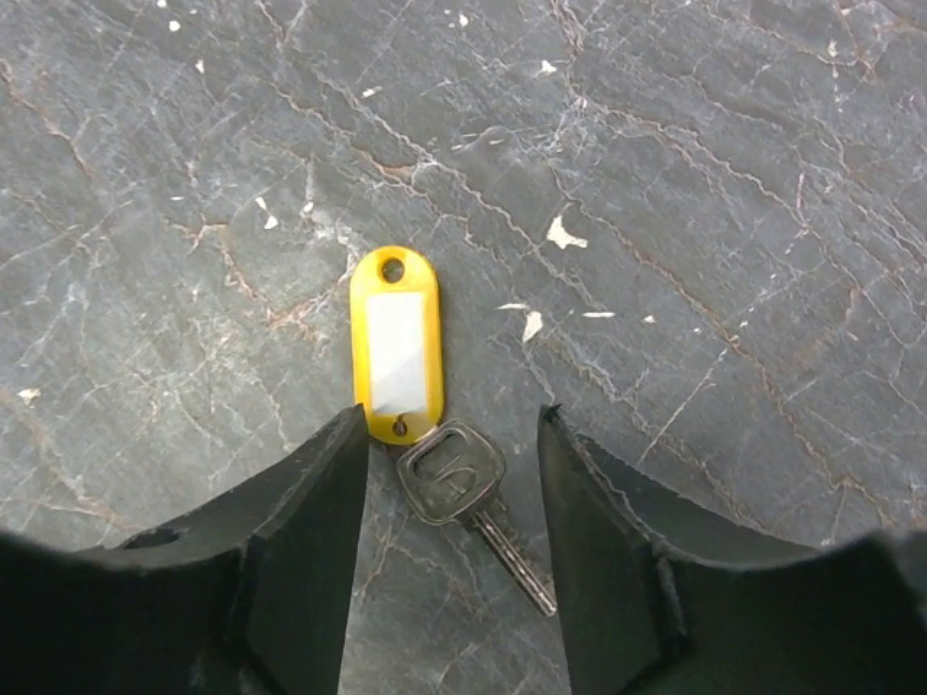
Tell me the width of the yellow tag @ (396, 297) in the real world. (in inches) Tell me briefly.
Best guess: 0.8 inches.
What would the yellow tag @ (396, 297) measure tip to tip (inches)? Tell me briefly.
I'd say 1.9 inches.
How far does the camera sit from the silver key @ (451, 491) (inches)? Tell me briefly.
That's 6.1 inches.
